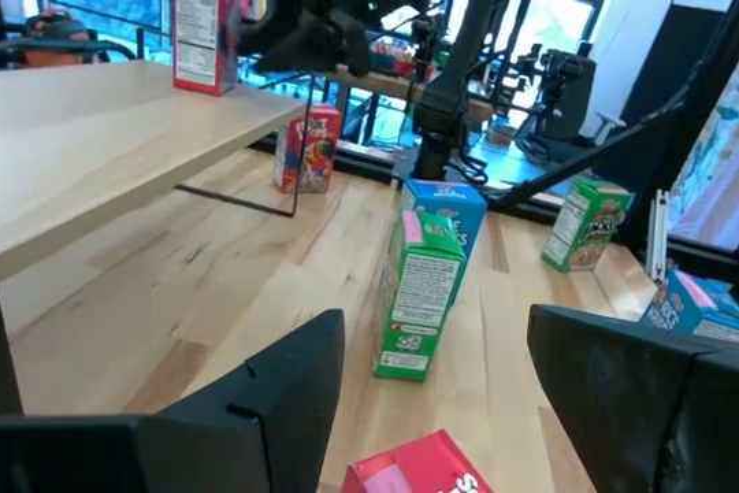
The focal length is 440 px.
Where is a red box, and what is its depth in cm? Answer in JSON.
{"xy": [424, 466], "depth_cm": 14.9}
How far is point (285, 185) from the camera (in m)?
0.632
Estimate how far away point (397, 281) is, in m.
0.317
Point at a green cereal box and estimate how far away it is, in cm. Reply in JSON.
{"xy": [424, 264], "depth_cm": 30.8}
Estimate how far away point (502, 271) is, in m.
0.583
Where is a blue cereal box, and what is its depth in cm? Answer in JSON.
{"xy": [695, 308], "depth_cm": 33.1}
